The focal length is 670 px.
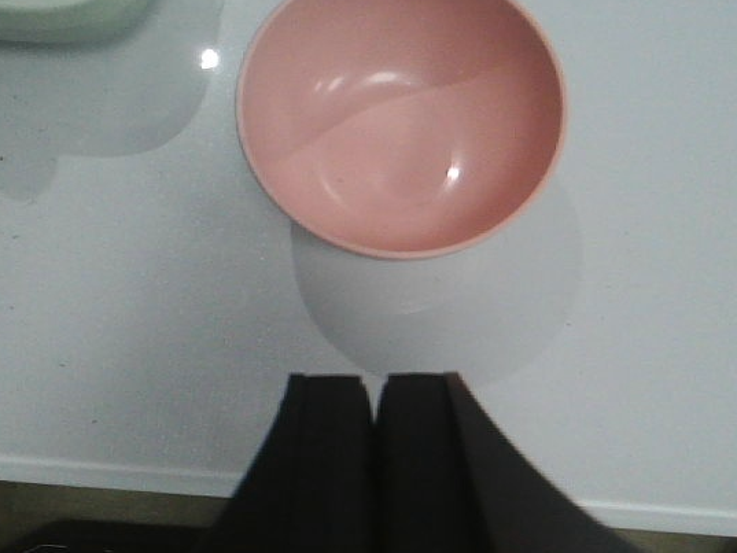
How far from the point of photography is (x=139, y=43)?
0.343 metres

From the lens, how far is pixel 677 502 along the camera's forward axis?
0.298m

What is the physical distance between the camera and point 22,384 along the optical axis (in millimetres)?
302

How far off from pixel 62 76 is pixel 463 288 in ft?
0.742

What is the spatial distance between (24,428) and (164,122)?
154mm

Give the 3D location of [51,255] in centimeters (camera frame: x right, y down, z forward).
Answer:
(-14.8, -1.0, 31.6)

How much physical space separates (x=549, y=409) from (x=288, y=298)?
0.127m

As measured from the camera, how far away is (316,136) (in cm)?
32.1

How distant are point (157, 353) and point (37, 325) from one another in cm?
5.6

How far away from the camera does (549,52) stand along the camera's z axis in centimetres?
27.6

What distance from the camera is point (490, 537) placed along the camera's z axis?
0.233 feet

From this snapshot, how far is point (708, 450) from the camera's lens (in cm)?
30.3

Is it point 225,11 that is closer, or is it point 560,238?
point 560,238

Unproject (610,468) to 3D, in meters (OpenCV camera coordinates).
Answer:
(0.105, 0.083, 0.300)

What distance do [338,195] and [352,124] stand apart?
38mm

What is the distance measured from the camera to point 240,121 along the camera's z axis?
11.45 inches

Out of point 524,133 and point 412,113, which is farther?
point 412,113

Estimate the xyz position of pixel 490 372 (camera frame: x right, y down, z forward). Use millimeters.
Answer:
(55, 43, 308)

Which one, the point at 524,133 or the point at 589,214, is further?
the point at 589,214

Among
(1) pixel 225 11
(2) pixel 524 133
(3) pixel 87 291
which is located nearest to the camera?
(2) pixel 524 133

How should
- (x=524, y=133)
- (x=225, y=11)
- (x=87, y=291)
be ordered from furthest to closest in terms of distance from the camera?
1. (x=225, y=11)
2. (x=87, y=291)
3. (x=524, y=133)

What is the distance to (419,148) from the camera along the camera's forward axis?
0.314 meters
